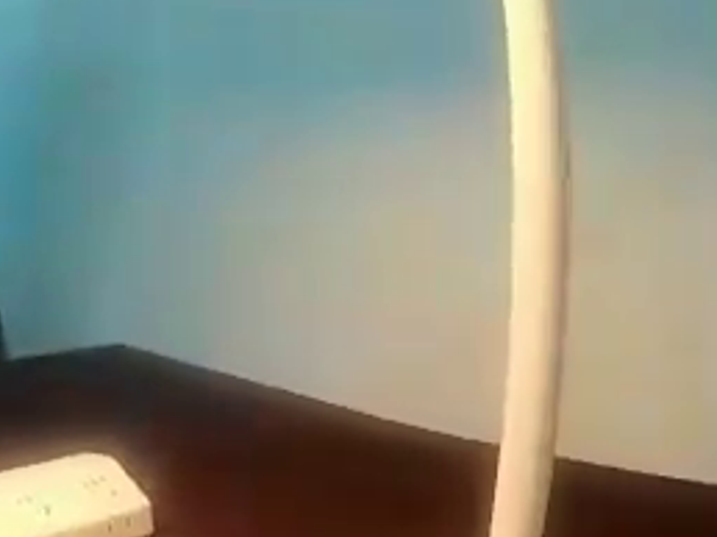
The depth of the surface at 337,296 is 611 mm.
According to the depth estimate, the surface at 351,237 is 594 mm from the camera.
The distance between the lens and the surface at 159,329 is 834 mm.
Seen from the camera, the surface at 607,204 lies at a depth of 428 mm.
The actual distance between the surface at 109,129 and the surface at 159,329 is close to 353 mm.
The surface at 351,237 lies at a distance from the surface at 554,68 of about 435 mm.
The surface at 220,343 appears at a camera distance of 740 mm.
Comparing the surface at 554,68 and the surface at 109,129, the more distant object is the surface at 109,129.
